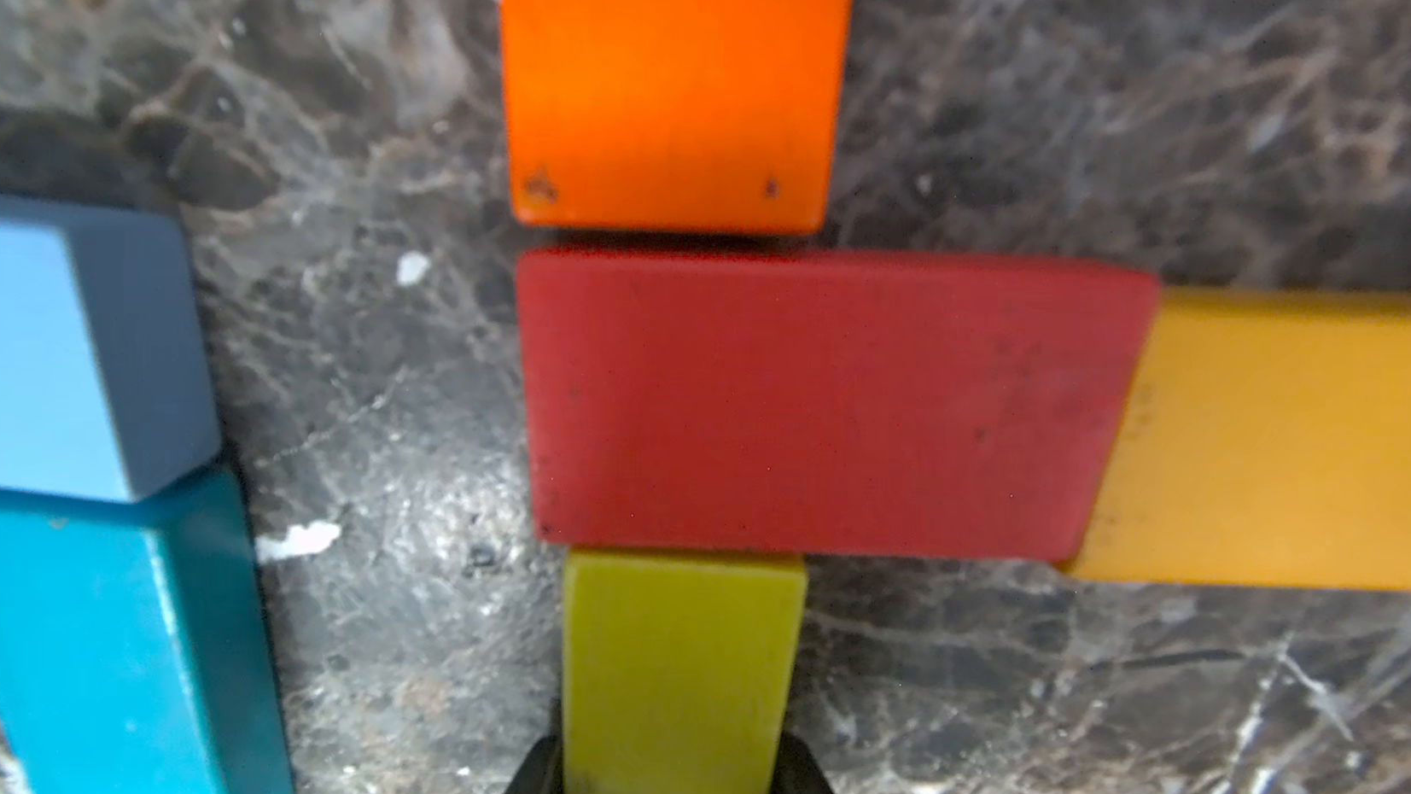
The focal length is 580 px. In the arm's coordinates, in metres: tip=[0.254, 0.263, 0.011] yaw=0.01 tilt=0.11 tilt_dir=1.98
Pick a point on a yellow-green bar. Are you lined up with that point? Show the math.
Yellow-green bar: pixel (679, 667)
Going straight down, the gripper lands at: (665, 754)
Error right in the image ≈ 0.002 m
Error up in the image ≈ 0.029 m
Image right, in the arm's axes = (cos(yaw), sin(yaw)) = (cos(0.01), sin(0.01)) = (1.000, 0.010)
Image up, in the arm's axes = (-sin(yaw), cos(yaw)) = (-0.010, 1.000)
Move = error right · image right + error up · image up = 0.002 · (1.000, 0.010) + 0.029 · (-0.010, 1.000) = (0.002, 0.029) m
Target = tip + move = (0.254, 0.263) + (0.002, 0.029) = (0.256, 0.292) m
Length of the move = √(0.002² + 0.029²) = 0.029 m
Lined up (within 0.02 m)? 0.029 ≥ 0.02, so no
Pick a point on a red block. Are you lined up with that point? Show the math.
Red block: pixel (826, 404)
Going straight down, the gripper lands at: (665, 754)
Error right in the image ≈ 0.017 m
Error up in the image ≈ 0.062 m
Image right, in the arm's axes = (cos(yaw), sin(yaw)) = (cos(0.01), sin(0.01)) = (1.000, 0.010)
Image up, in the arm's axes = (-sin(yaw), cos(yaw)) = (-0.010, 1.000)
Move = error right · image right + error up · image up = 0.017 · (1.000, 0.010) + 0.062 · (-0.010, 1.000) = (0.016, 0.062) m
Target = tip + move = (0.254, 0.263) + (0.016, 0.062) = (0.270, 0.325) m
Length of the move = √(0.016² + 0.062²) = 0.064 m
Lined up (within 0.02 m)? 0.064 ≥ 0.02, so no
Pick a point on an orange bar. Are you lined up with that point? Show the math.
Orange bar: pixel (670, 64)
Going straight down, the gripper lands at: (665, 754)
Error right in the image ≈ 0.001 m
Error up in the image ≈ 0.091 m
Image right, in the arm's axes = (cos(yaw), sin(yaw)) = (cos(0.01), sin(0.01)) = (1.000, 0.010)
Image up, in the arm's axes = (-sin(yaw), cos(yaw)) = (-0.010, 1.000)
Move = error right · image right + error up · image up = 0.001 · (1.000, 0.010) + 0.091 · (-0.010, 1.000) = (0.000, 0.091) m
Target = tip + move = (0.254, 0.263) + (0.000, 0.091) = (0.254, 0.354) m
Length of the move = √(0.000² + 0.091²) = 0.091 m
Lined up (within 0.02 m)? 0.091 ≥ 0.02, so no
